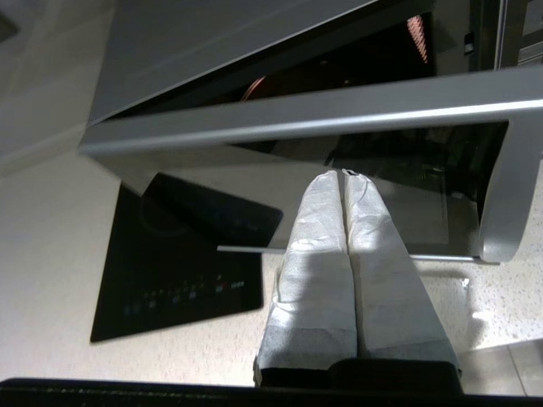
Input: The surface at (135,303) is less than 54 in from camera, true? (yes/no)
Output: Yes.
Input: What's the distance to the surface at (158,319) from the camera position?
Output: 23.2 in.
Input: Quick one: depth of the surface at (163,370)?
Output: 21.5 in.
